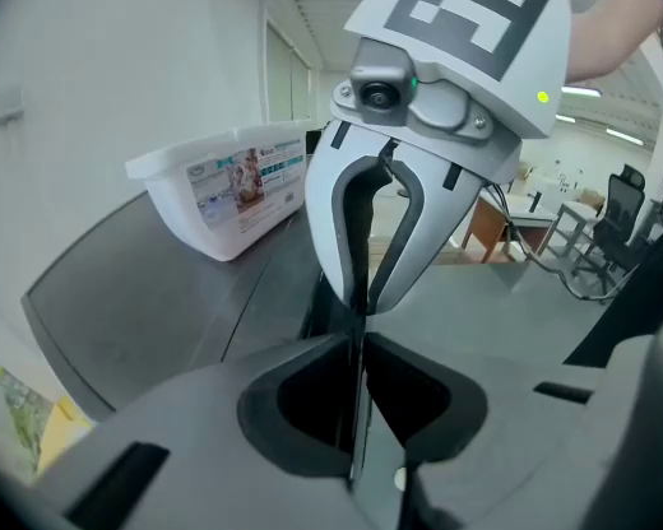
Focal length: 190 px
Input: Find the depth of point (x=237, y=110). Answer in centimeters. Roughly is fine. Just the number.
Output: 112
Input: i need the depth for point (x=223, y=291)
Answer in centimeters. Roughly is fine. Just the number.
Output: 13
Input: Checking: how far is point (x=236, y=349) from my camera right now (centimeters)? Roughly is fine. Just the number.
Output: 10
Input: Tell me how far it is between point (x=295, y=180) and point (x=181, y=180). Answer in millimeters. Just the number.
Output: 114
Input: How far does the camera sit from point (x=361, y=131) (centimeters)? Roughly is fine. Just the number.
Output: 10
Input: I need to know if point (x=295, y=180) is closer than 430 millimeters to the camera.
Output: yes
